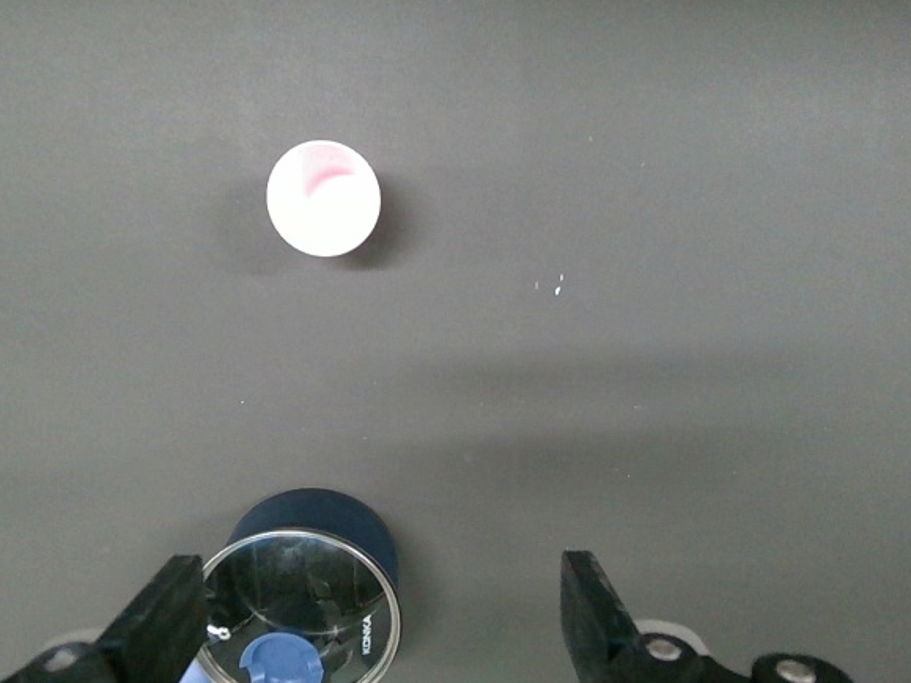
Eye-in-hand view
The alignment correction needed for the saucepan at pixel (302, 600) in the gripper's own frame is 3.6 in to the left and 6.5 in down.
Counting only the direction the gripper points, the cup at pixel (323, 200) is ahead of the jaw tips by 13.2 in.
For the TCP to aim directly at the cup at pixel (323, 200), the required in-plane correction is 2.7 in to the left and 6.4 in up.
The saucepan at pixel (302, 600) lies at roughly 19.8 in from the camera.
